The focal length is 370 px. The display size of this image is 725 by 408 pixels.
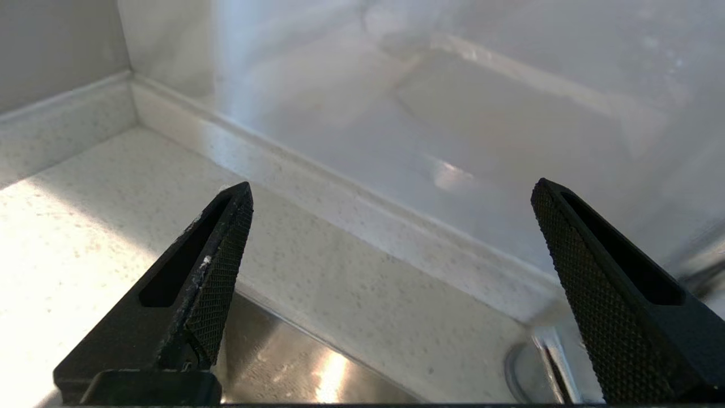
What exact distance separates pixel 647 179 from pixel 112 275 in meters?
0.35

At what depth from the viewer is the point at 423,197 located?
0.28 meters

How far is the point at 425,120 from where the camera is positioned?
259 millimetres

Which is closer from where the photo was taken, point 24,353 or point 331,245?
point 24,353

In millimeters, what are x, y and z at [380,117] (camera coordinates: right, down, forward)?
(12, -66, 270)

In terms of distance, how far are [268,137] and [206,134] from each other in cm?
6.3

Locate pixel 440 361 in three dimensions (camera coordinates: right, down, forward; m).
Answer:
(0.054, 0.108, 0.256)

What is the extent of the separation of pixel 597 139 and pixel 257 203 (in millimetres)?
261

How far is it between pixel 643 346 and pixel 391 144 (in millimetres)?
220

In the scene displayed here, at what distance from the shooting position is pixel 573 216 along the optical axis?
0.10m

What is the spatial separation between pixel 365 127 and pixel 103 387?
0.794 ft

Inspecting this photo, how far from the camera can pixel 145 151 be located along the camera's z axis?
0.34 m

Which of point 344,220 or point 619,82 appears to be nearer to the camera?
point 619,82

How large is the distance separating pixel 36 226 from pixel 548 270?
0.38 meters

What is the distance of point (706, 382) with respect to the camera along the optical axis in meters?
0.06

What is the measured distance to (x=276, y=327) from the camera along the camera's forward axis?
276 millimetres

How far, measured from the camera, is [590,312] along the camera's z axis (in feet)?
0.29

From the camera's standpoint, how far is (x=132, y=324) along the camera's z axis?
6.9 cm

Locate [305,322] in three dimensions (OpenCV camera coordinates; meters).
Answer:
(-0.041, 0.080, 0.256)

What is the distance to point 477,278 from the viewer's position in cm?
29.0
